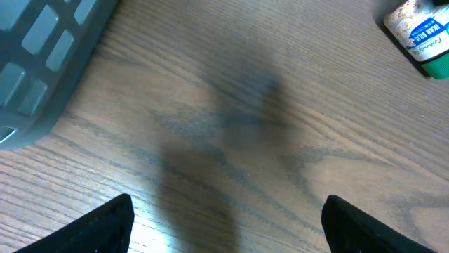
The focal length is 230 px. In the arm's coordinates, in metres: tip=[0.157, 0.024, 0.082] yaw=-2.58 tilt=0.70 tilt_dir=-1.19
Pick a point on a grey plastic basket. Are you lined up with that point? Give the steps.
Grey plastic basket: at (50, 28)
Going straight down, the gripper lands at: (207, 194)
Offset right in the image ≈ -0.099 m
Offset up in the image ≈ 0.096 m
Image right, in the arm's axes = (cos(yaw), sin(yaw)) = (cos(-2.58), sin(-2.58)) = (-0.846, -0.533)
Image up, in the arm's axes = (-sin(yaw), cos(yaw)) = (0.533, -0.846)
Move = offset right * image right + offset up * image up = -0.099 * (-0.846, -0.533) + 0.096 * (0.533, -0.846) = (0.135, -0.028) m
Goal = tip + move = (0.157, 0.024) + (0.135, -0.028) = (0.292, -0.004) m
Distance to move = sqrt(0.135^2 + (-0.028)^2) = 0.138 m
Lined up (within 0.02 m)? 0.138 >= 0.02, so no
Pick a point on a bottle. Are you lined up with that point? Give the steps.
Bottle: at (417, 23)
Going straight down, the gripper lands at: (207, 194)
Offset right in the image ≈ 0.193 m
Offset up in the image ≈ 0.159 m
Image right, in the arm's axes = (cos(yaw), sin(yaw)) = (cos(-2.58), sin(-2.58)) = (-0.846, -0.533)
Image up, in the arm's axes = (-sin(yaw), cos(yaw)) = (0.533, -0.846)
Move = offset right * image right + offset up * image up = 0.193 * (-0.846, -0.533) + 0.159 * (0.533, -0.846) = (-0.079, -0.237) m
Goal = tip + move = (0.157, 0.024) + (-0.079, -0.237) = (0.078, -0.213) m
Distance to move = sqrt((-0.079)^2 + (-0.237)^2) = 0.250 m
Lined up (within 0.02 m)? 0.250 >= 0.02, so no
